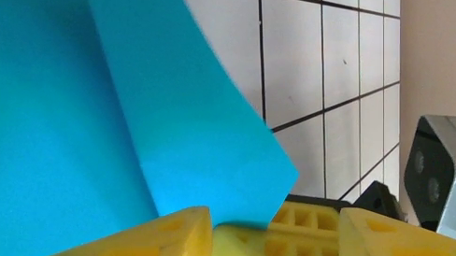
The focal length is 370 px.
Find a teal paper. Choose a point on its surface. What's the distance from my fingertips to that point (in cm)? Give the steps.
Where the fingertips would meet: at (273, 225), depth ~ 9.4 cm
Teal paper: at (206, 149), depth ~ 14.2 cm
Ahead = object depth - fingertip depth = 14.2 - 9.4 = 4.8 cm
Right of the fingertips ~ -2.5 cm
Down from the fingertips ~ -1.2 cm
Distance = sqrt(ahead**2 + right**2 + down**2) = sqrt(4.8**2 + (-2.5)**2 + (-1.2)**2) = 5.5 cm
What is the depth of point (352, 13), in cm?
40.5
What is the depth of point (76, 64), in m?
0.146
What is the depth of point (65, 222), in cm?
14.4
